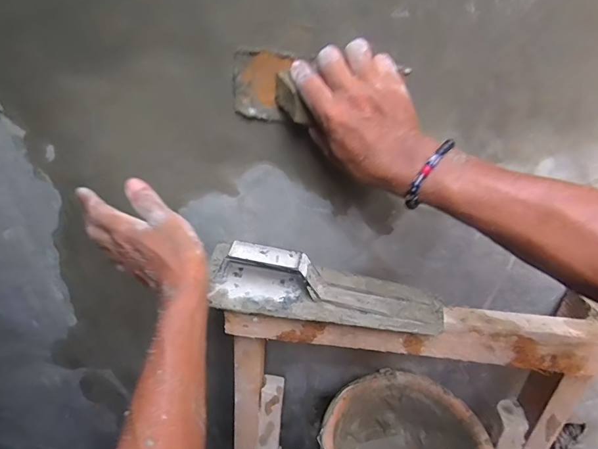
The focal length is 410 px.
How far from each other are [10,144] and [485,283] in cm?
63.5

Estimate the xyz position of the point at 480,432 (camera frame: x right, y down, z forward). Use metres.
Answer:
(0.286, 0.329, 0.642)

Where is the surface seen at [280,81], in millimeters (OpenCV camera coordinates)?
(-18, -137, 400)

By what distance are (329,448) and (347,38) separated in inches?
21.87

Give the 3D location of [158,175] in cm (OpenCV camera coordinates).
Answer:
(-17.4, -5.9, 49.7)

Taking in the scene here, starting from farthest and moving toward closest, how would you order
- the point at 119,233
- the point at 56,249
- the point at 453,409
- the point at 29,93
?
the point at 453,409 > the point at 56,249 > the point at 29,93 > the point at 119,233

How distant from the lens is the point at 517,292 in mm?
580

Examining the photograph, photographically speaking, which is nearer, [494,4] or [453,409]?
[494,4]

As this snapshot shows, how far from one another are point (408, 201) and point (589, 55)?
8.02 inches

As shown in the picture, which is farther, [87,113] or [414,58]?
[87,113]

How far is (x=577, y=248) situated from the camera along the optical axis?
293 mm

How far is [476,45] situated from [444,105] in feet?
0.186

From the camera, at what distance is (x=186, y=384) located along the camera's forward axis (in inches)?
11.88

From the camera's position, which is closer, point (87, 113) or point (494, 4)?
point (494, 4)

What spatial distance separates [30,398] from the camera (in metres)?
0.985

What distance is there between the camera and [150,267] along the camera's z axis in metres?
0.348

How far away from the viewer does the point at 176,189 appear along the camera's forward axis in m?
0.507

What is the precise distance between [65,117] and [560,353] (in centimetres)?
64.2

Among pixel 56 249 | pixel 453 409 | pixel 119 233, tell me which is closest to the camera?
pixel 119 233

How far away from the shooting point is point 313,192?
49.0cm

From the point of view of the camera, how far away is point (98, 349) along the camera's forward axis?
780mm

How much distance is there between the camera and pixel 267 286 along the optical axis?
0.505m

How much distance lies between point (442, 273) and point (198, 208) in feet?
1.110
